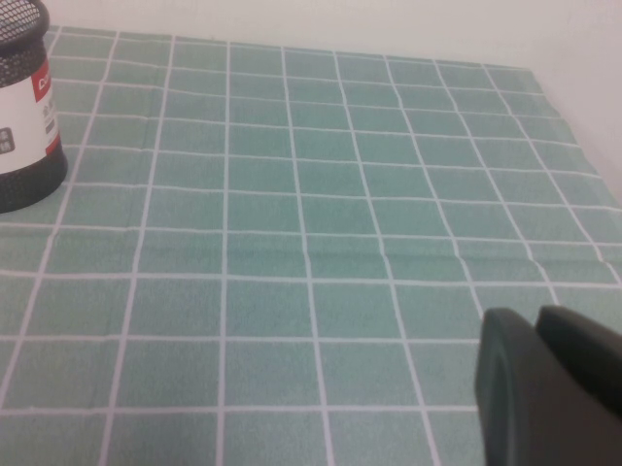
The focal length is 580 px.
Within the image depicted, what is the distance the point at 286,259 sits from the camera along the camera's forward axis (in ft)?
1.310

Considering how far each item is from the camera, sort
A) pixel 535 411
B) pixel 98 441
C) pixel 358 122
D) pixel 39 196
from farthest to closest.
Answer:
pixel 358 122 → pixel 39 196 → pixel 98 441 → pixel 535 411

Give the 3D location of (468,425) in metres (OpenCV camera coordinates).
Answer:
(0.092, 0.104, 0.327)

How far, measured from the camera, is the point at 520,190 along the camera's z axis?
1.680 feet

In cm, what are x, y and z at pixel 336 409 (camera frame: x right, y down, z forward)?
(1.9, 9.3, 32.0)

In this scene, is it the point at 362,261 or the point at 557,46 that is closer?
the point at 362,261

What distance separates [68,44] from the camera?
0.576 meters

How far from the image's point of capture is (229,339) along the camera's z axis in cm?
34.3

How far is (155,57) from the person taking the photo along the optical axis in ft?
1.920

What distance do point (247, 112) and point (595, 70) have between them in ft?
1.347

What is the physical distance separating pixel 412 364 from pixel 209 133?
26.8 cm

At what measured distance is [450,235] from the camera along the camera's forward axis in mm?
447

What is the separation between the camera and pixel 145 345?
331mm

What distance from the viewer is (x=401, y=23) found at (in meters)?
0.643

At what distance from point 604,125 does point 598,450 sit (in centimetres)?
71.2

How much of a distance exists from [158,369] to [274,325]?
2.87 inches

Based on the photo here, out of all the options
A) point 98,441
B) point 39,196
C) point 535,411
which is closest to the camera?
point 535,411

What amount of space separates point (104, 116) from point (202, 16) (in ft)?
0.622

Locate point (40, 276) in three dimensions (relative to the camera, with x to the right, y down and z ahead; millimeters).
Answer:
(-159, 22, 357)

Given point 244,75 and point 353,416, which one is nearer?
point 353,416

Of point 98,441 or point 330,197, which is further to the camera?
point 330,197

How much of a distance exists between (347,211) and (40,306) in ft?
0.735

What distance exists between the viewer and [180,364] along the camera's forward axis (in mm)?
325
